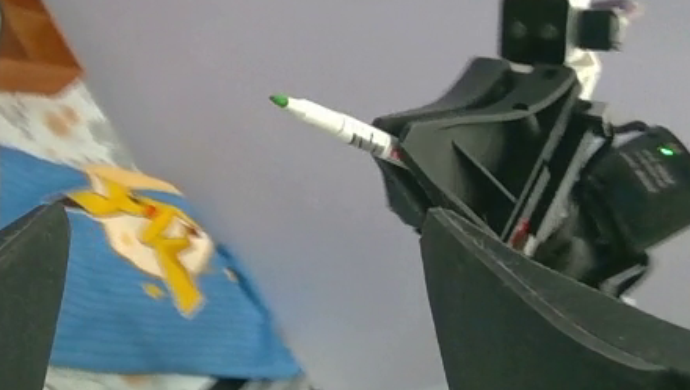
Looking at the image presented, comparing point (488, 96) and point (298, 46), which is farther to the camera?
point (298, 46)

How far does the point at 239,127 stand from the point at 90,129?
0.653 ft

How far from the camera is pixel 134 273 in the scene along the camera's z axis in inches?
28.25

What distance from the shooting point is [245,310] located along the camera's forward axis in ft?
2.878

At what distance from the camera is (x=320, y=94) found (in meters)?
0.888

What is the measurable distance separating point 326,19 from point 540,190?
1.914ft

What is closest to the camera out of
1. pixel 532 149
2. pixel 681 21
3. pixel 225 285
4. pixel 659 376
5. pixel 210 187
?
pixel 659 376

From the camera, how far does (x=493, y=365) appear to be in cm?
11.4

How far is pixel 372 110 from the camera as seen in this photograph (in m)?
0.868

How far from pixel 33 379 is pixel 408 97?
2.505 feet

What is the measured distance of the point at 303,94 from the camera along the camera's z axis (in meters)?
0.884

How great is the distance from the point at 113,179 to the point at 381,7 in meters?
0.393

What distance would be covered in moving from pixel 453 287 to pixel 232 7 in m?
0.817

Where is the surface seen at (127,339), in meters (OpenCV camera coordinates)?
(-0.211, 0.140, 0.645)

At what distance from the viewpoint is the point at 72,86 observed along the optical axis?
83.2 cm

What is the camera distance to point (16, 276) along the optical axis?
0.361 feet

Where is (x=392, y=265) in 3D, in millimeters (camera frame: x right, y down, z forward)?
(58, 89, 894)

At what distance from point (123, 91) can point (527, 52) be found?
2.274ft

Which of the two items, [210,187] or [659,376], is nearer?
[659,376]

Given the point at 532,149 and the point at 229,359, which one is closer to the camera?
the point at 532,149

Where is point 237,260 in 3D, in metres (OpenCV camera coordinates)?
(-0.151, 0.091, 0.936)

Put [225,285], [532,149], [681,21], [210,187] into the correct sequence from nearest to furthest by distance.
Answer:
[532,149] → [681,21] → [225,285] → [210,187]

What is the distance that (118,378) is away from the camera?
621 millimetres
